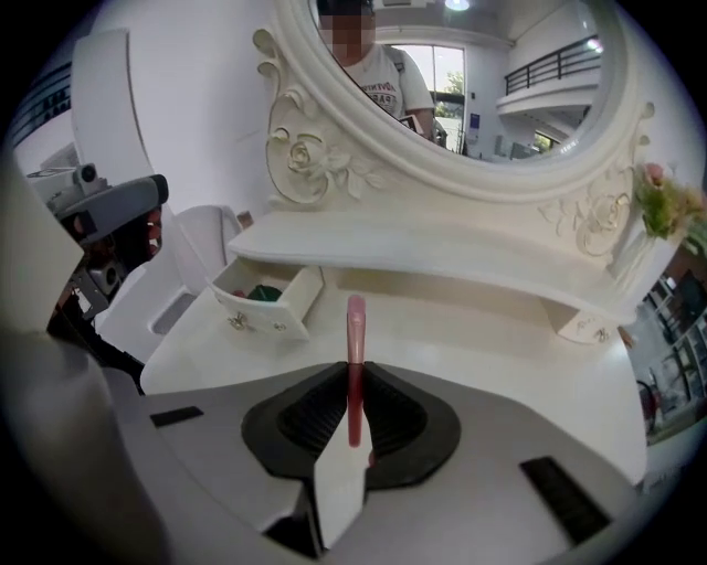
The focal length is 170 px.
what is distance of the surface at (250,269) to the camera
No need to be exact.

26 cm.

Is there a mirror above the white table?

Yes, a mirror with an ornate white frame is above the table.

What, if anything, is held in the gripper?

The gripper is holding a slim pink stick-like object.

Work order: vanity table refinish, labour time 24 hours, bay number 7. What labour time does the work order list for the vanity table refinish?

24 hours

Determine the distance from the surface at (428,264) to the open drawer at (270,316). No need to be exact.

18 cm.

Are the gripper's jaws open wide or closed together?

The gripper's jaws are closed together.

What is the distance between the camera and the open drawer at (270,316)? No need to be exact.

17 cm.

